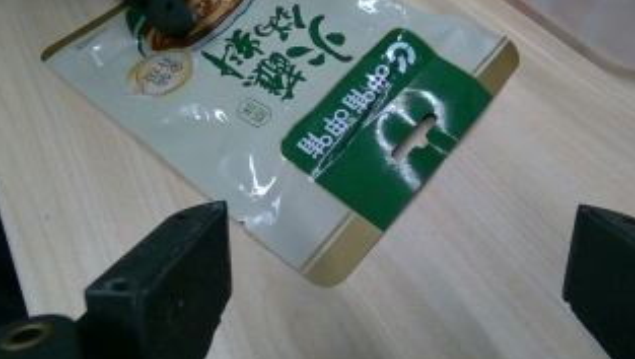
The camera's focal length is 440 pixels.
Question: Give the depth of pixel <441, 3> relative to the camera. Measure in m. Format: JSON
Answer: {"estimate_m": 0.206}

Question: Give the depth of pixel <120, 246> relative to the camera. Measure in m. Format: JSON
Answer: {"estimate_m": 0.159}

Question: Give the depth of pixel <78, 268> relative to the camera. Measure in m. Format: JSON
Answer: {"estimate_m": 0.156}

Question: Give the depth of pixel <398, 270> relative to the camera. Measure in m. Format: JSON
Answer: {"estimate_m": 0.139}

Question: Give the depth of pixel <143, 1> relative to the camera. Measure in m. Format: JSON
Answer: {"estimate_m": 0.192}

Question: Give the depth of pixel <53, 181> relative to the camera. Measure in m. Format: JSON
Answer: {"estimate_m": 0.179}

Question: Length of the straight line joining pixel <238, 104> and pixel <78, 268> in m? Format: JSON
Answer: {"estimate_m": 0.084}

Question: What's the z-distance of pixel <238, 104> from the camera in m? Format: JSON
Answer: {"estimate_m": 0.187}

